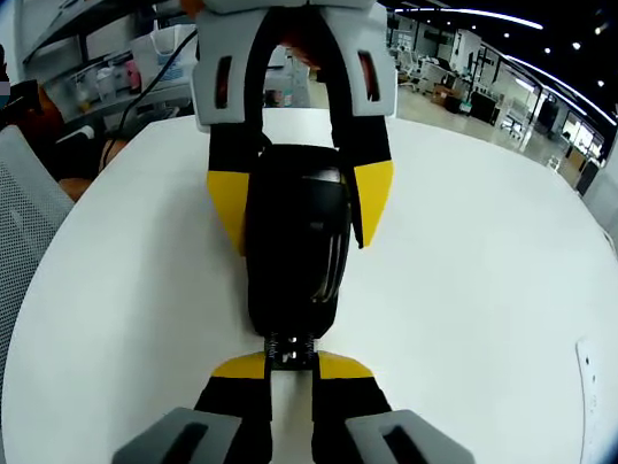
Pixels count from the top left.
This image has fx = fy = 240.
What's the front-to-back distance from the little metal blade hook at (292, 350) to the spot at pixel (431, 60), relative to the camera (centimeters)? 371.8
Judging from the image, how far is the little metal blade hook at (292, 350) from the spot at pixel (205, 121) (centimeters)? 11.5
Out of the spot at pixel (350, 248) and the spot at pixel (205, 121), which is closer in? spot at pixel (205, 121)
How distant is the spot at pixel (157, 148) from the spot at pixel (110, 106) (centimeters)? 86.6
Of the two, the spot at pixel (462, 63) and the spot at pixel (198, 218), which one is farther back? spot at pixel (462, 63)
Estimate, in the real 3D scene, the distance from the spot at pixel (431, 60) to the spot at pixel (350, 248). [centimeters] 587.5
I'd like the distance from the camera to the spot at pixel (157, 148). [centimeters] 27.9
